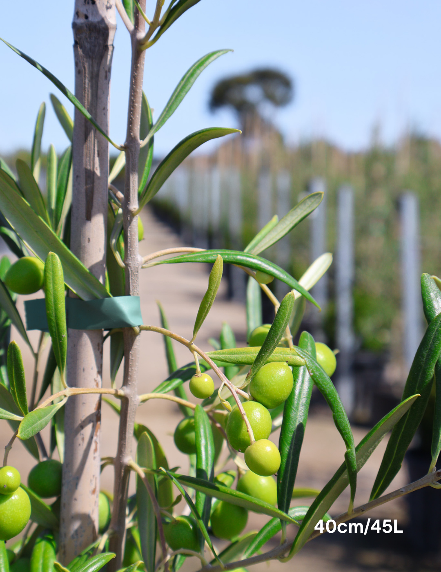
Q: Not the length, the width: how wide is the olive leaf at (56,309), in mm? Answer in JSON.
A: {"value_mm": 7}
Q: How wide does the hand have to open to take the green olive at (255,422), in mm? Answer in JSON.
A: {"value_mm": 17}
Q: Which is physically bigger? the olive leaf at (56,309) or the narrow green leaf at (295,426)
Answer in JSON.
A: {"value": "narrow green leaf"}
